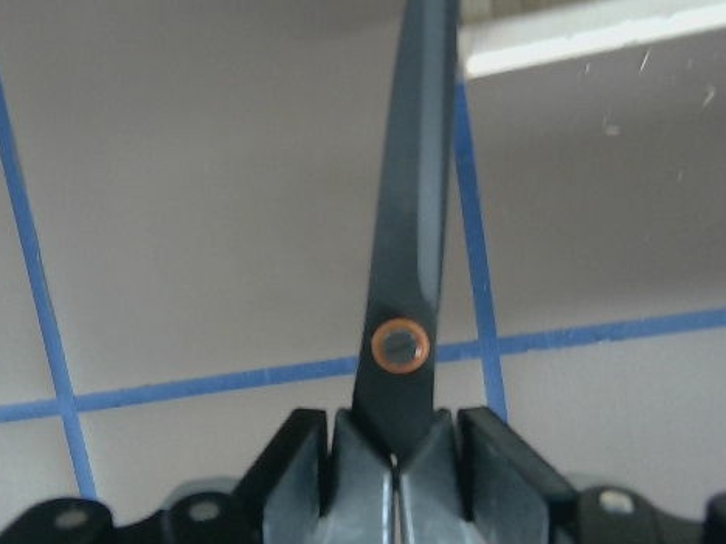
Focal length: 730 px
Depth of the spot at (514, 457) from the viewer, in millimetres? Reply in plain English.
The depth of the spot at (514, 457) is 122 mm.
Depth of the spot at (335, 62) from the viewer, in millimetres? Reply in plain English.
The depth of the spot at (335, 62) is 361 mm.
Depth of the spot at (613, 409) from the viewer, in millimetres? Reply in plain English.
The depth of the spot at (613, 409) is 390 mm.
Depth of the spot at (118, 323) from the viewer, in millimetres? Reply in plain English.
The depth of the spot at (118, 323) is 395 mm.
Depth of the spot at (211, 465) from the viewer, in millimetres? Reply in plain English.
The depth of the spot at (211, 465) is 408 mm.
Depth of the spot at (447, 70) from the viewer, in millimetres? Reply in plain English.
The depth of the spot at (447, 70) is 133 mm.
